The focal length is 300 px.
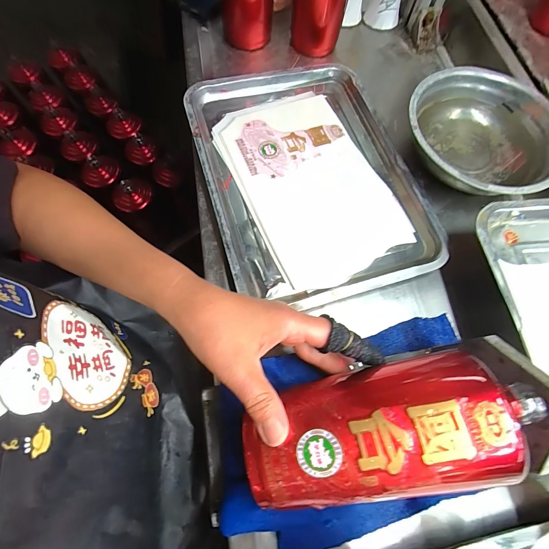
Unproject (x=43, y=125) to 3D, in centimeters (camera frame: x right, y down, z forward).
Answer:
(-53.8, -34.9, 69.1)

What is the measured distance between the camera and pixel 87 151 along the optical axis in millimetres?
691

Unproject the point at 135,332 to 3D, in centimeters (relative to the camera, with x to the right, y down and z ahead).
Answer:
(-15.9, 6.6, 33.7)

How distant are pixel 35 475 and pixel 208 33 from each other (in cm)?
61.5

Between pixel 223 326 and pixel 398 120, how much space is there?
421mm

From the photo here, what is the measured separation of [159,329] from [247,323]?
185 mm

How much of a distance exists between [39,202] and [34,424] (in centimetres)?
18.3

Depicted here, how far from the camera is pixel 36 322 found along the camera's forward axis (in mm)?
192

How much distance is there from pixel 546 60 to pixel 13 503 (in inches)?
31.21

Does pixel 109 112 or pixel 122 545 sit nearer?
pixel 122 545

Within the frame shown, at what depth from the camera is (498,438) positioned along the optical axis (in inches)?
6.59

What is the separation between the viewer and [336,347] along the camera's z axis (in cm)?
21.9

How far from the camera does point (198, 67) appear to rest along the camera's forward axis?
46.6 cm

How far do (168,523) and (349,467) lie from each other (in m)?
0.22

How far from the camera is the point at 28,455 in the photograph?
0.16 m

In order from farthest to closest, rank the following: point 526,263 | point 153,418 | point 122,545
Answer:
point 526,263 → point 153,418 → point 122,545

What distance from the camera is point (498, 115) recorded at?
0.42 metres

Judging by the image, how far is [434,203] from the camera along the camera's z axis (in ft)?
1.30

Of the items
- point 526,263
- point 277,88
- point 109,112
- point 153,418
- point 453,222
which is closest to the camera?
point 153,418

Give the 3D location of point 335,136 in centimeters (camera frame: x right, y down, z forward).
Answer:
(8.5, -19.3, 41.5)

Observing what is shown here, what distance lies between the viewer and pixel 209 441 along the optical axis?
26.6 centimetres

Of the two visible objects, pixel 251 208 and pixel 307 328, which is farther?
pixel 251 208

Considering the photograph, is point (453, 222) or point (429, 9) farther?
point (429, 9)
